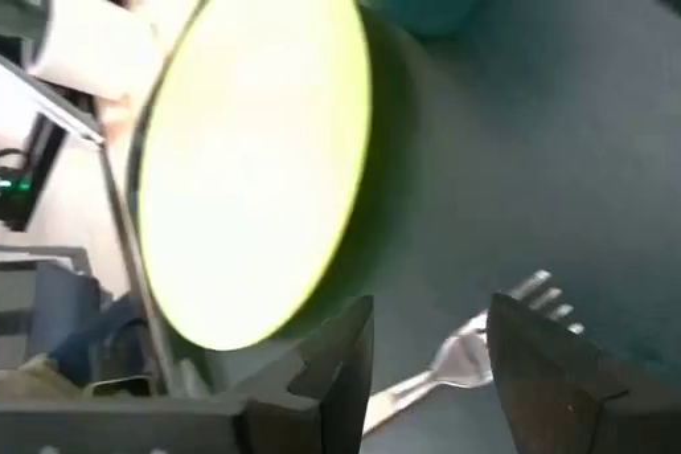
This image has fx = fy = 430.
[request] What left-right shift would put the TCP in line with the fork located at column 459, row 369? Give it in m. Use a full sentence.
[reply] The left/right gap between the gripper fingers and the fork located at column 459, row 369 measures 0.018 m to the right.
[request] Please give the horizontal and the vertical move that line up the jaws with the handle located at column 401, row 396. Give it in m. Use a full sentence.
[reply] In its own frame, the gripper should go toward the handle located at column 401, row 396 by 0.006 m to the left and 0.077 m down.
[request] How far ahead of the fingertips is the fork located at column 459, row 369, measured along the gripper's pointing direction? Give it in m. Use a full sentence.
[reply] The approach depth from the fingertips to the fork located at column 459, row 369 is about 0.053 m.
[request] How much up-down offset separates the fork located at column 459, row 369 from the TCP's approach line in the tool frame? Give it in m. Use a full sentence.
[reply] In the gripper frame, the vertical correction needed to align with the fork located at column 459, row 369 is 0.058 m down.
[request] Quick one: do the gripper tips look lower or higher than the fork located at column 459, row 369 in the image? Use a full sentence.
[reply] In the image, the gripper tips appear higher than the fork located at column 459, row 369.
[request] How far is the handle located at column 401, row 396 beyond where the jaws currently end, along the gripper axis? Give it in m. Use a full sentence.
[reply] In the pointing direction, the distance still to close between the jaws and the handle located at column 401, row 396 is 0.060 m.
